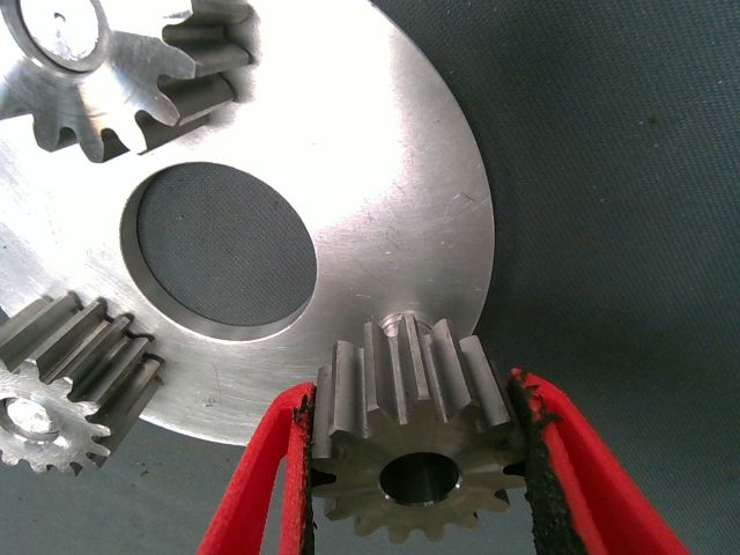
Which way does the round silver plate at 382,174 have to go in the picture to reach the smaller gear? Up or down?
down
Looking at this image, is the smaller gear narrow enough for a gripper whose fingers open to 5.6 cm? Answer yes or no.
yes
